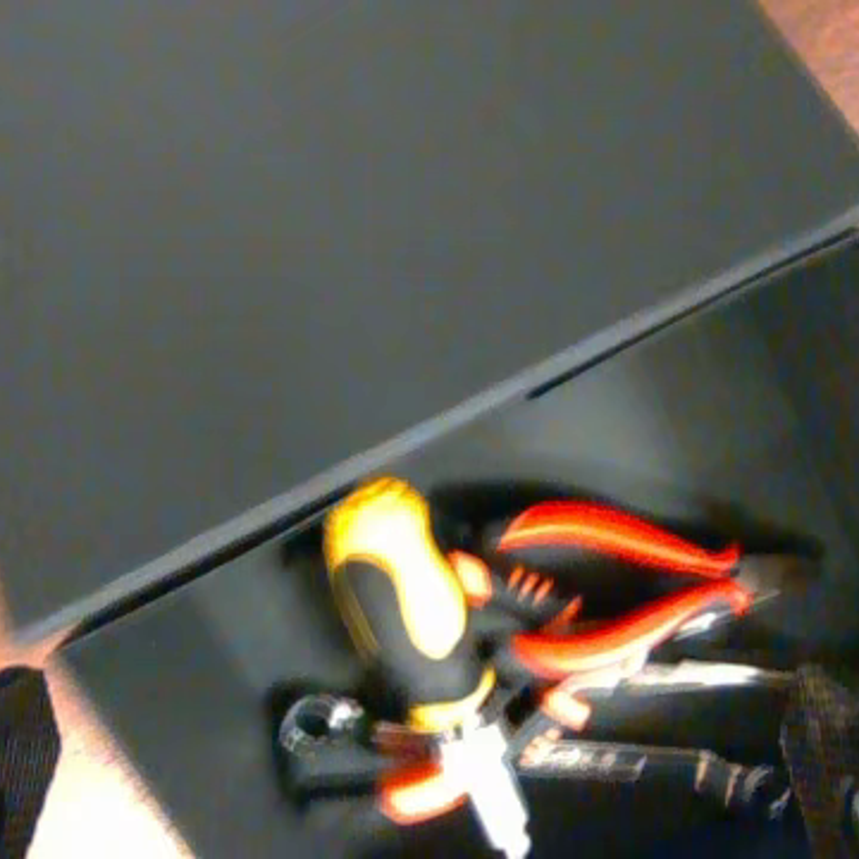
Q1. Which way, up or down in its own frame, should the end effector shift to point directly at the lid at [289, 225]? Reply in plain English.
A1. You'd move up.

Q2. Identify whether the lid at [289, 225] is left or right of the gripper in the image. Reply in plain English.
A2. That's left.

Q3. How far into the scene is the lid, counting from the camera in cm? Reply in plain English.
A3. Roughly 16.9 cm.

